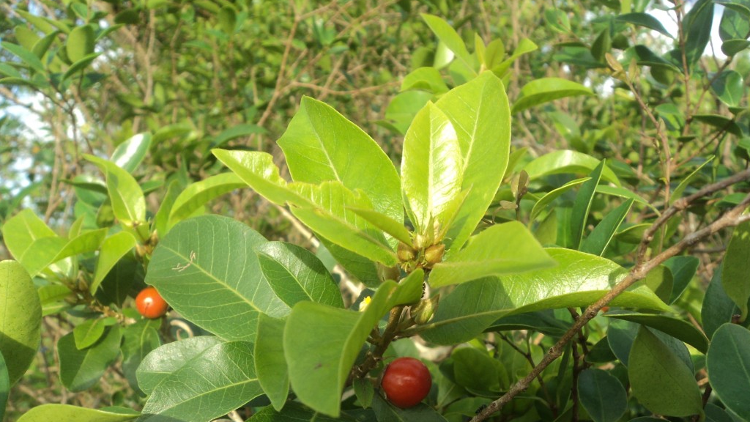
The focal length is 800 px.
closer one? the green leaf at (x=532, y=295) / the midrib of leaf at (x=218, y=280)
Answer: I'd say the green leaf.
